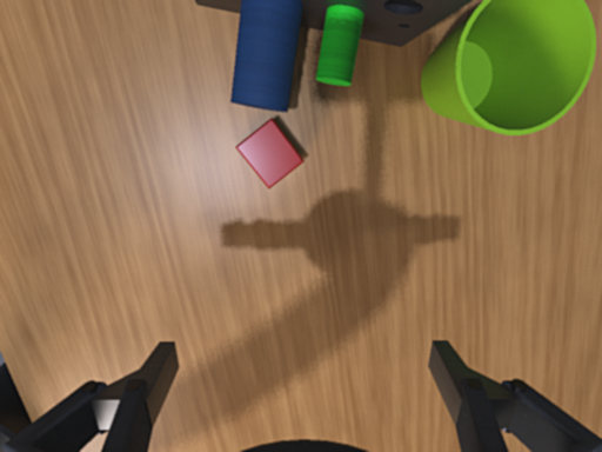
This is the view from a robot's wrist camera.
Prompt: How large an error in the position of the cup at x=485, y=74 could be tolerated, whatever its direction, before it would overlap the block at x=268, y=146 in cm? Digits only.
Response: 11

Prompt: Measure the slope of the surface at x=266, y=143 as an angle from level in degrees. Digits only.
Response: 0

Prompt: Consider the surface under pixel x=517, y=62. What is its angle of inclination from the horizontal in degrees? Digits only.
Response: 80

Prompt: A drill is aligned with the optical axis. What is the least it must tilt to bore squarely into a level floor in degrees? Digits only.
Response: 16

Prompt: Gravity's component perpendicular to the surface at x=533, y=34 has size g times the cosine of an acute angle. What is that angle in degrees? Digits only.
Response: 80

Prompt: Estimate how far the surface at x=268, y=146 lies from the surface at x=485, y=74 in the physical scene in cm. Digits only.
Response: 18

